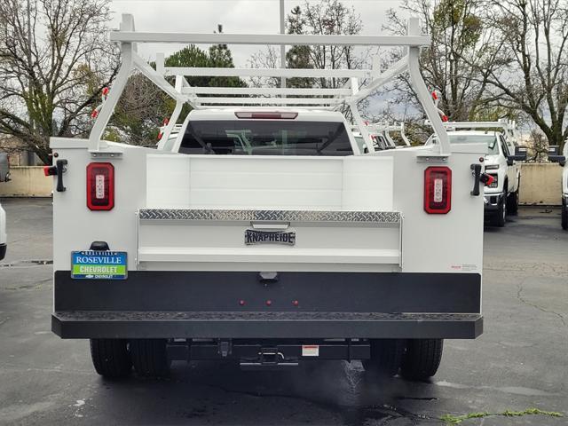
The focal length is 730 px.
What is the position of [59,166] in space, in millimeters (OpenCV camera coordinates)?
(-1254, -261, 4062)

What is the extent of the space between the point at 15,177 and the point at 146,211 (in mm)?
26155

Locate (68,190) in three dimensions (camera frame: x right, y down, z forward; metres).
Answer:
(-1.21, -0.13, 4.09)

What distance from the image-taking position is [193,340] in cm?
431

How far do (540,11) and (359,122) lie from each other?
24103 mm

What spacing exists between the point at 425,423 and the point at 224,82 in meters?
27.3

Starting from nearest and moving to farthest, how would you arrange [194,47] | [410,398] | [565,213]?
1. [410,398]
2. [565,213]
3. [194,47]

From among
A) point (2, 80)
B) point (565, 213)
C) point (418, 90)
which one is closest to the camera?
point (418, 90)

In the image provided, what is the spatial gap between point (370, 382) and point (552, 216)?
16.9m

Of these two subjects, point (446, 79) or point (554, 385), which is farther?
point (446, 79)

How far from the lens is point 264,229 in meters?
4.11

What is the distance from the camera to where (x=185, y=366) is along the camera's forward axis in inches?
224

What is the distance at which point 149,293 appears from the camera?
4109 millimetres

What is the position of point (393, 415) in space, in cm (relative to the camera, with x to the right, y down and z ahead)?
(69, 128, 459)

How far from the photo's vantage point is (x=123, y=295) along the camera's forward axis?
410 centimetres

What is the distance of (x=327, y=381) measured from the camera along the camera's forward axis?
530cm

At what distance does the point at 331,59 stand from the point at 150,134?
8030mm

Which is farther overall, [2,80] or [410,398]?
[2,80]

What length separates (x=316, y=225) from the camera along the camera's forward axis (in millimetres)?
4117

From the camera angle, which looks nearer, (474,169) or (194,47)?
(474,169)

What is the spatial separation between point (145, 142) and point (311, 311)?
25462 millimetres

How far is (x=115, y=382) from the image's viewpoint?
5.23 metres

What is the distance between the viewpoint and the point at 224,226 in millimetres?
4102
